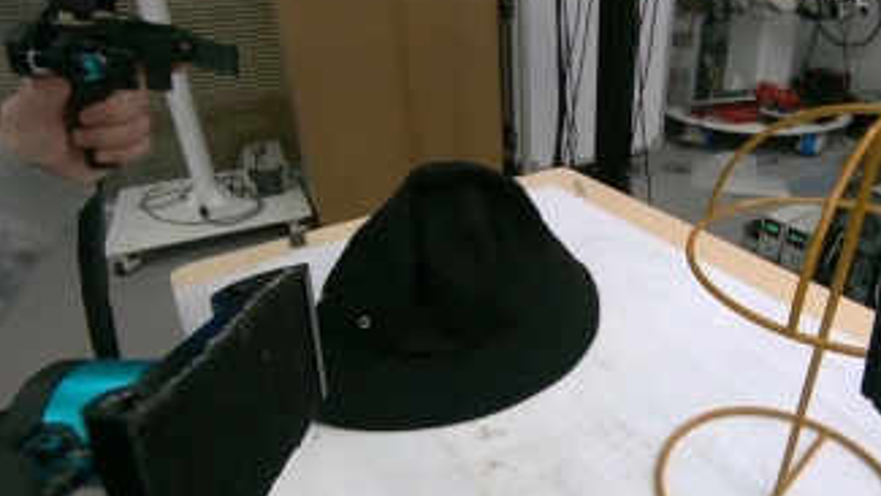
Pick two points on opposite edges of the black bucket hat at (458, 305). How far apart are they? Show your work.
True size ≈ 20.8 cm
Edge pixels: (458, 163), (458, 421)
Apparent size = 421 - 163 = 258 px
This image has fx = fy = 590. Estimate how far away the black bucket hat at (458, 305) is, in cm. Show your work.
Distance = focal length * true size / apparent size = 590 * 20.8 / 258 = 47.6 cm
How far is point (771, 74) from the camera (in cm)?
324.6
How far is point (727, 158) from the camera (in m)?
2.978
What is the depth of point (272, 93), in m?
2.584
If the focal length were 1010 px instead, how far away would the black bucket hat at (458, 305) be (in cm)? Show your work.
Distance = focal length * true size / apparent size = 1010 * 20.8 / 258 = 81.4 cm
